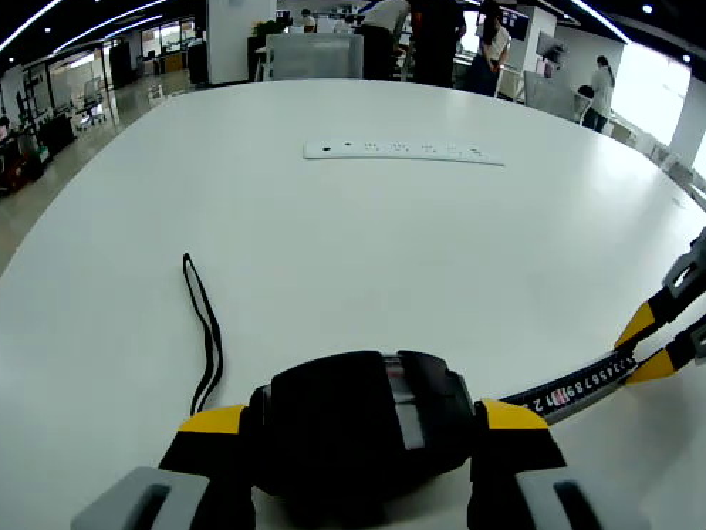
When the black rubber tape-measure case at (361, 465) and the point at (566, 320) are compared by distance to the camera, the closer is the black rubber tape-measure case at (361, 465).
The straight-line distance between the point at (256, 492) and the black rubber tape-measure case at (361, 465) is 84 mm.
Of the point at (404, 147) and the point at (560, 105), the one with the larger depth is the point at (560, 105).
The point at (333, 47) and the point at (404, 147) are 1563 mm apart.
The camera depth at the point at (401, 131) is 440 mm.
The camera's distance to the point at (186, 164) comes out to 340 mm.
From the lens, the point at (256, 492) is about 112 mm away.
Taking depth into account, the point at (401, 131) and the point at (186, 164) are 324 mm apart.
